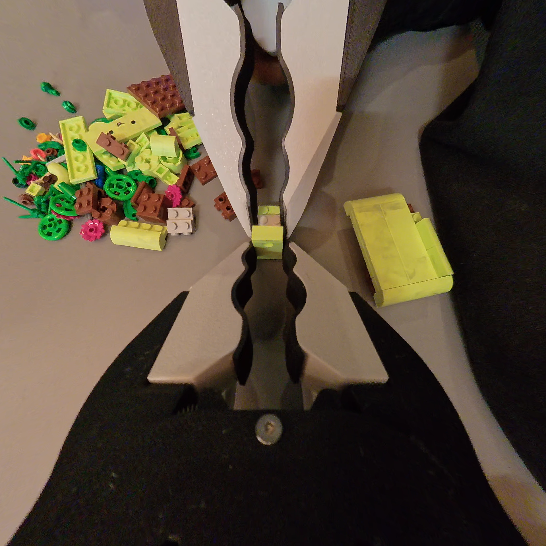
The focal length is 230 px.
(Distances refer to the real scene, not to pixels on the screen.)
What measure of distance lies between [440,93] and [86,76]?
0.906 ft

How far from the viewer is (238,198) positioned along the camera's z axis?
120 millimetres

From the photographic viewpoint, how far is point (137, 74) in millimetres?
181

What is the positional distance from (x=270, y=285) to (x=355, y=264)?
0.188ft

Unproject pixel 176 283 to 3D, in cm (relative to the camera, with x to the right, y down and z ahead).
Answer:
(-6.2, 0.7, 14.8)

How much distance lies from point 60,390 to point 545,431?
0.244m

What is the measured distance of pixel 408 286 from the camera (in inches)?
4.70

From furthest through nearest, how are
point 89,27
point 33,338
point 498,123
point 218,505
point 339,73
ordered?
point 89,27 > point 33,338 > point 498,123 > point 339,73 > point 218,505

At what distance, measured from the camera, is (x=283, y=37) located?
8.8 centimetres

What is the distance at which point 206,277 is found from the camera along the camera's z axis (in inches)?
4.18

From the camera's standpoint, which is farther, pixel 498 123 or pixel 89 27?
pixel 89 27

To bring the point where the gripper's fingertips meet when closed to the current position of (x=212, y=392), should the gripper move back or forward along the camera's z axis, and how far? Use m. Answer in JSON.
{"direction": "back", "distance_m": 0.093}

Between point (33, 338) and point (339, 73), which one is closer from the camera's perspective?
point (339, 73)

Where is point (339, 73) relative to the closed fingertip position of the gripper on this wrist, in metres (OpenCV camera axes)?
(0.026, -0.065, -0.062)

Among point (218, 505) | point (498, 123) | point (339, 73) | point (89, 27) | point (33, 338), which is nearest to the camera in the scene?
point (218, 505)

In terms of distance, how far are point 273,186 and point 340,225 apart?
0.054m

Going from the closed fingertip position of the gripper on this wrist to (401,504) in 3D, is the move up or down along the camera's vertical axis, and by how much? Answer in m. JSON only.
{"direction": "down", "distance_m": 0.055}

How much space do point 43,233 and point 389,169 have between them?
239 mm

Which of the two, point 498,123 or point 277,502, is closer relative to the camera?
point 277,502

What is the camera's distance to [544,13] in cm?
10.4

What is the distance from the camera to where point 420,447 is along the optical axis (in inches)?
2.00

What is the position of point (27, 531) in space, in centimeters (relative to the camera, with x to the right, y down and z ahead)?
(-4.3, 4.6, 4.0)

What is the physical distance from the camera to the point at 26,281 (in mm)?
148

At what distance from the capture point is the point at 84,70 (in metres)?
0.181

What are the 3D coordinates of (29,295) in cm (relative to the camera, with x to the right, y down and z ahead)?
(-15.5, 1.5, 14.6)

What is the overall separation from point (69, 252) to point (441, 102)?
28.9cm

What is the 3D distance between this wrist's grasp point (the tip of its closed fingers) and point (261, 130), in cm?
9.4
